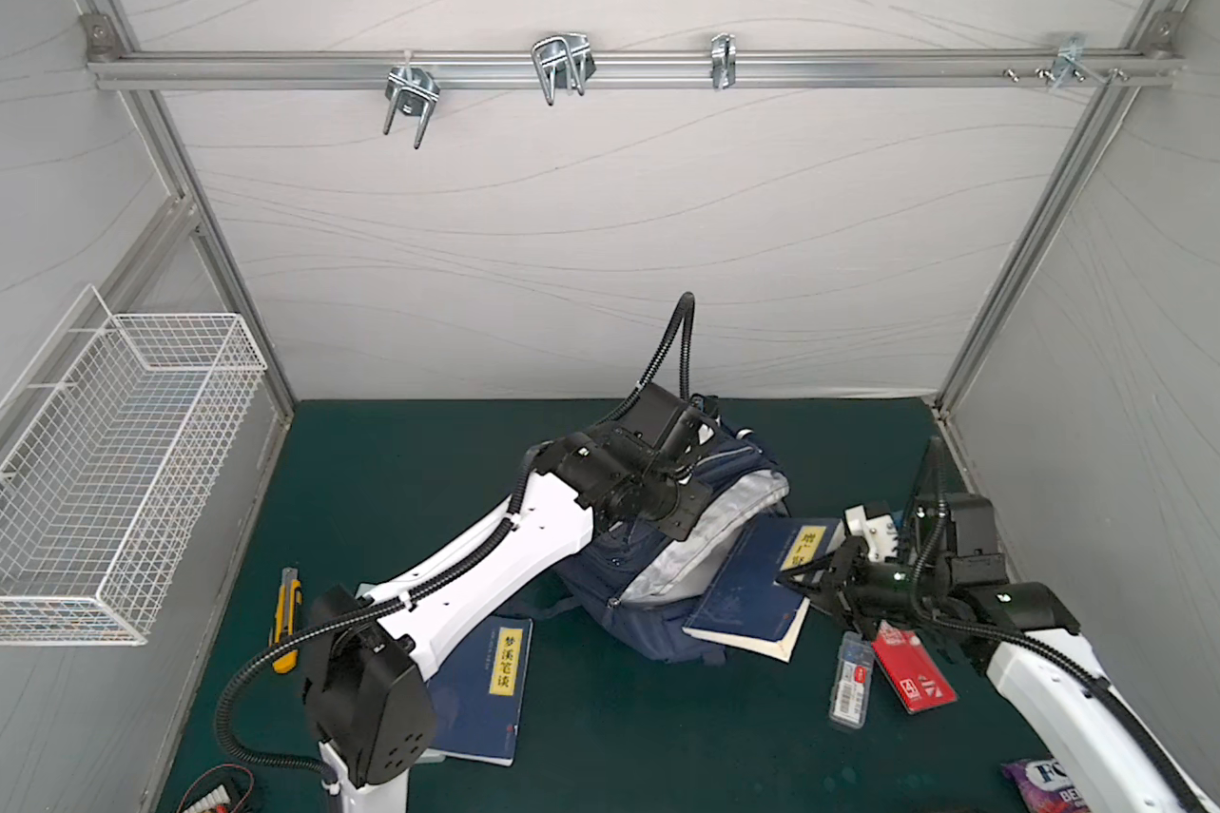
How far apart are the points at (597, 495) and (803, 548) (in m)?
0.355
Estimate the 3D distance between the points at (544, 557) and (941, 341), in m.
0.944
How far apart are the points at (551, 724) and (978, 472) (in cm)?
85.5
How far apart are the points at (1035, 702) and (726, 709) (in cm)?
43.7
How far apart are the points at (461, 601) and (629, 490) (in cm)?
16.7
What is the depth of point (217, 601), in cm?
104.4
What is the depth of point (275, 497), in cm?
113.5
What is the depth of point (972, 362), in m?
1.185
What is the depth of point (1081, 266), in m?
0.951
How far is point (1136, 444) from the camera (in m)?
0.850
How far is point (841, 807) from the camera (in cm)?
82.3
